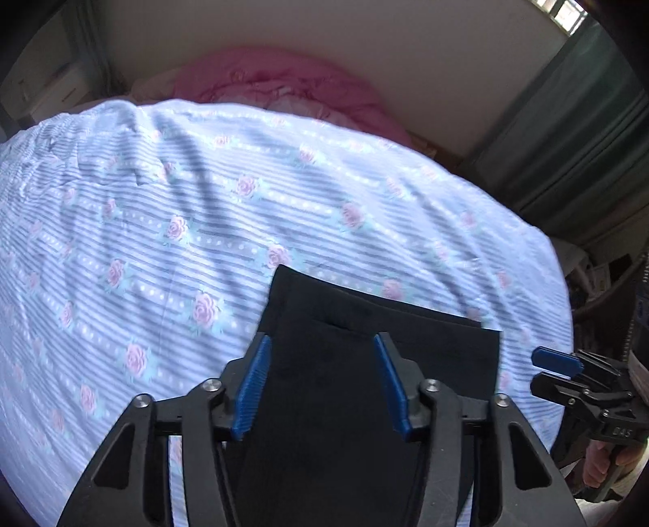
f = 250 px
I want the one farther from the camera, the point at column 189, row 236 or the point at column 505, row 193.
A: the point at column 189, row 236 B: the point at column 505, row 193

B

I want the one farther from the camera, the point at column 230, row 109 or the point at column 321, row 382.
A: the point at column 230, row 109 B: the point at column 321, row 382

A

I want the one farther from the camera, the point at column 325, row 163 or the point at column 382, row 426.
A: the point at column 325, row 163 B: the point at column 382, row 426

A

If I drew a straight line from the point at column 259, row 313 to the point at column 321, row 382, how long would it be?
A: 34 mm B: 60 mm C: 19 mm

B

